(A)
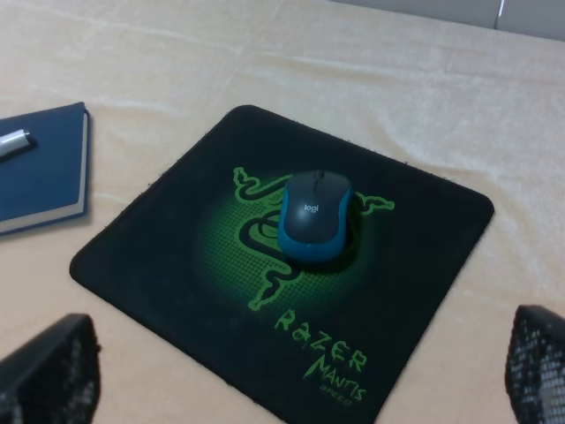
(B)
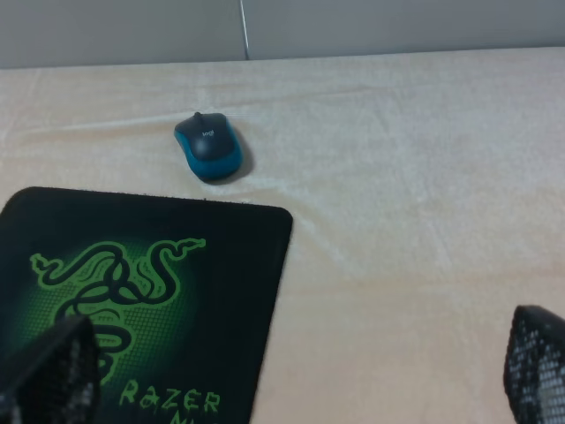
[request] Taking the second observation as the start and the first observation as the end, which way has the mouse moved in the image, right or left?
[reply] right
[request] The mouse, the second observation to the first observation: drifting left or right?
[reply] right
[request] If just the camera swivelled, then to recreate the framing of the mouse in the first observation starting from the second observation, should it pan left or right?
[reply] left
